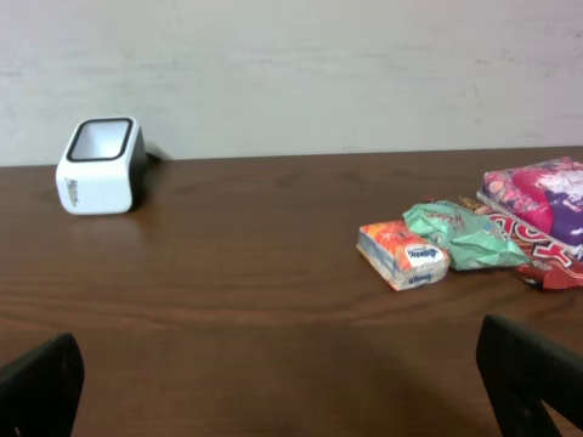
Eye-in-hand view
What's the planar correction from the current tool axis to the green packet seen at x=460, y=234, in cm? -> 17.0 cm right, 8.9 cm down.
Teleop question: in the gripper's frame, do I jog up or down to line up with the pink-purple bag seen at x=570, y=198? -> Down.
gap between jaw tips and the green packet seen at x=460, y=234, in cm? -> Approximately 30.8 cm.
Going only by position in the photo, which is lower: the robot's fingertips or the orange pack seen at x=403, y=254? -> The robot's fingertips.
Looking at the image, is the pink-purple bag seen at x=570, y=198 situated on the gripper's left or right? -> Right.
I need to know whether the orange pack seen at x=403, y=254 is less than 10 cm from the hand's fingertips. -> No.
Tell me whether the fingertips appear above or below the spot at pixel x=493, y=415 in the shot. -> Above.
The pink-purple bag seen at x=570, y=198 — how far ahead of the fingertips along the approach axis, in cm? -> Approximately 26.4 cm.
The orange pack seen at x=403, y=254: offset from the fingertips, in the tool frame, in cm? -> 11.6 cm right, 10.0 cm down, 22.6 cm forward.
